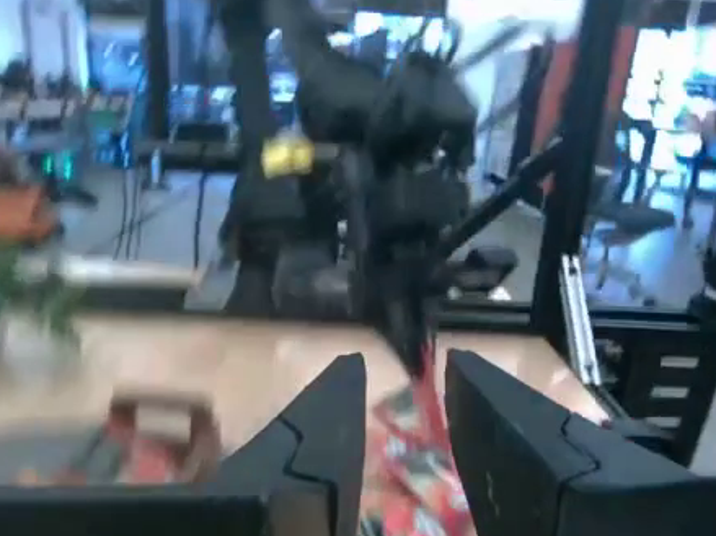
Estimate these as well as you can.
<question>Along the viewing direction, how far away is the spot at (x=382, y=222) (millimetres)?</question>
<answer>371 mm</answer>
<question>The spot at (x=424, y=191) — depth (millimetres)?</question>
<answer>358 mm</answer>
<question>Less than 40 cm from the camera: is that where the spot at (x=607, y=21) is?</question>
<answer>no</answer>
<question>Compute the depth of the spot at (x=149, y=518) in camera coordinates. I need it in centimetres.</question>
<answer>3.5 cm</answer>
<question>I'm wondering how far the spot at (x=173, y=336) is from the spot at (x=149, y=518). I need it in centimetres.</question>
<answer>58.8 cm</answer>
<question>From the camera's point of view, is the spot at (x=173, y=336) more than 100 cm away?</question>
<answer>no</answer>
